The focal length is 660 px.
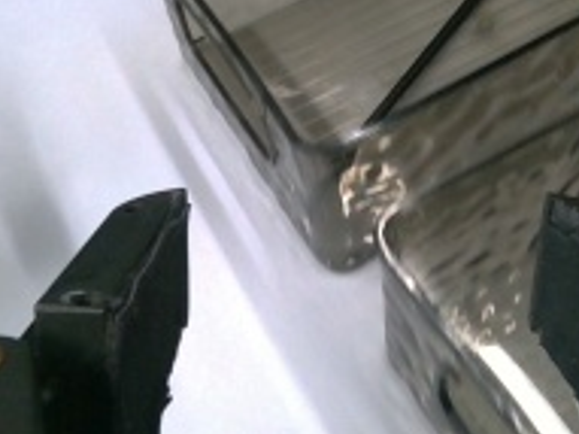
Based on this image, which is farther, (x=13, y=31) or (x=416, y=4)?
(x=13, y=31)

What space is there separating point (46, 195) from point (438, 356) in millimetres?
196

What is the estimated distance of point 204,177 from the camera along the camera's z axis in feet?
0.93

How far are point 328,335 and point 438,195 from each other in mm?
83

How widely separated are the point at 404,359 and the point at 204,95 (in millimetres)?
166

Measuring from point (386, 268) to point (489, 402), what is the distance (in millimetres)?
40

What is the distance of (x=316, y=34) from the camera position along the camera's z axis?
32.0 cm

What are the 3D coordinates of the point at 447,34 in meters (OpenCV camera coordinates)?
(0.074, -0.086, 0.306)

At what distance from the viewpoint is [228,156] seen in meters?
0.29

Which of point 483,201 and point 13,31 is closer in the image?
point 483,201

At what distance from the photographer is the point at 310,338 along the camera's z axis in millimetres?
235

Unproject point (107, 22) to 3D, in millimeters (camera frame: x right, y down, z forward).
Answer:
(-98, -105, 351)

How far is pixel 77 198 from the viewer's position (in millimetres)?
287

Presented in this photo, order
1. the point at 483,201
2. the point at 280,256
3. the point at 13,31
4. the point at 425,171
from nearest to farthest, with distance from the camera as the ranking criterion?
the point at 483,201 → the point at 425,171 → the point at 280,256 → the point at 13,31

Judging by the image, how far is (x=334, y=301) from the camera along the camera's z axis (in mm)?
242

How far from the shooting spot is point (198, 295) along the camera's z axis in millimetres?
252

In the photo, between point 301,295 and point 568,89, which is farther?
point 301,295

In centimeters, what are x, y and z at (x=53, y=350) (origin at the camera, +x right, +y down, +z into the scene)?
(-2.4, 1.4, 6.9)

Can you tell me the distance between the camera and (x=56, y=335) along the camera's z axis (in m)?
0.07

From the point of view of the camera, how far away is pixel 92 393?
7.0 cm

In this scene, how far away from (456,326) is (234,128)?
157 millimetres

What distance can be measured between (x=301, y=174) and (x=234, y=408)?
0.08 meters

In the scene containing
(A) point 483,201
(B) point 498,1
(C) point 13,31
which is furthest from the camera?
(C) point 13,31
